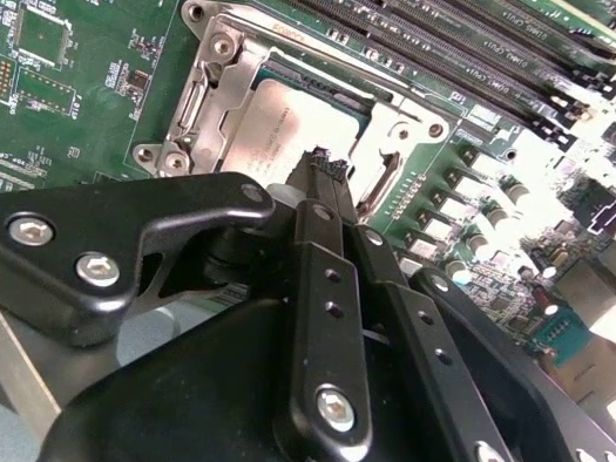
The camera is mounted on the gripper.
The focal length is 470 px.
Question: From this vantage point, how far off is the cpu cover @ (x=396, y=142) in centimetres? Round it. Answer in JSON.
Answer: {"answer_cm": 17}

Question: Compute the depth of pixel (x=471, y=313) in camera coordinates. I need it in centimetres. Round it. Answer in JSON.
Answer: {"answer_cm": 11}

Question: How far does the camera sit from pixel (x=154, y=287) in centimetres? Round it. Answer in JSON.
Answer: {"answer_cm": 10}

Question: I want to know how far pixel (x=87, y=441) is from the camera. I need it in centimetres. Round it. Answer in JSON.
Answer: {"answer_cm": 5}

Question: Relative to the camera, is pixel (x=530, y=262) nearer than pixel (x=180, y=116)? Answer in JSON.
Answer: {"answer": false}

Question: What's the distance to pixel (x=174, y=201) from the camera position in centimetres? Round it. Answer in JSON.
Answer: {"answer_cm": 9}

Question: Where along the depth axis is pixel (x=333, y=264), counting from the camera in centimetres? Round it. Answer in JSON.
Answer: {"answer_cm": 10}

